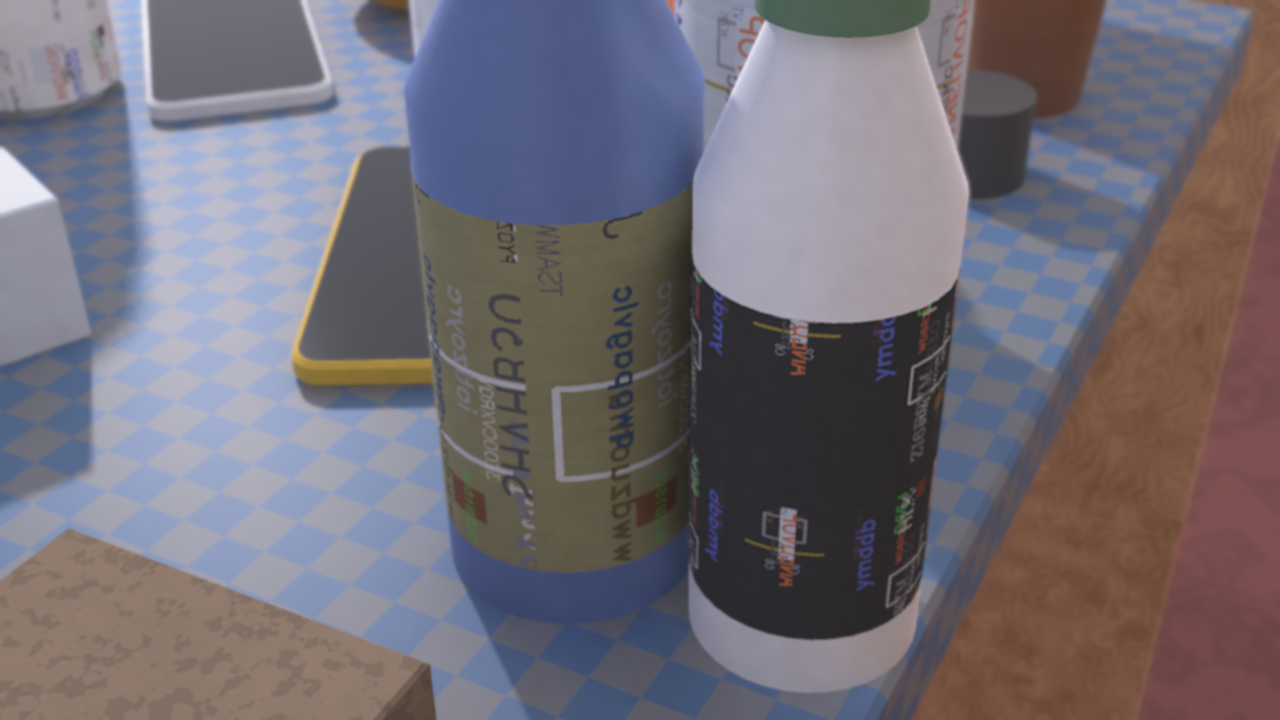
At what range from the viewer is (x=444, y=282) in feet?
0.952

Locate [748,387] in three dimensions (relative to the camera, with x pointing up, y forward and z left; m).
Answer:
(-0.005, 0.272, -0.020)

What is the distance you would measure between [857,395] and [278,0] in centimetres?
46.3

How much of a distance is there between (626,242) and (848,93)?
0.178 ft

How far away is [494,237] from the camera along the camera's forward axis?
0.275 metres

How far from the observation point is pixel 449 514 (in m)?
0.333

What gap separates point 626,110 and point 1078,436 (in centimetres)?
81.8

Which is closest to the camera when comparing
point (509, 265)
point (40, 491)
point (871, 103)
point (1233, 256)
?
point (871, 103)

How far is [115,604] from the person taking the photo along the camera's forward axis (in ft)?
0.859

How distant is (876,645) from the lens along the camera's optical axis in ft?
1.001

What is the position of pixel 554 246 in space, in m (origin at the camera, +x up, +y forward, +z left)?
(0.021, 0.274, 0.016)

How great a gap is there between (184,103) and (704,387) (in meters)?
0.345

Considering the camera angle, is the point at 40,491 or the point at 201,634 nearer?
the point at 201,634

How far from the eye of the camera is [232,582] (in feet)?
1.110

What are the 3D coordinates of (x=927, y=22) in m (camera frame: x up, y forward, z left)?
(0.080, 0.349, -0.068)

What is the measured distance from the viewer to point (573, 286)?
0.279 m

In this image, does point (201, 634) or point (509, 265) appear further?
point (509, 265)

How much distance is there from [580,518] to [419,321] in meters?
0.128

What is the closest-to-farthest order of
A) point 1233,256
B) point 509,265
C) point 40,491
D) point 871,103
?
point 871,103
point 509,265
point 40,491
point 1233,256

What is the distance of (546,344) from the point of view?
286 millimetres

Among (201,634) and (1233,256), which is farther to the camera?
(1233,256)

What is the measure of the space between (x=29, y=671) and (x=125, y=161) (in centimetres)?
31.9

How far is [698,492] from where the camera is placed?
0.300 m
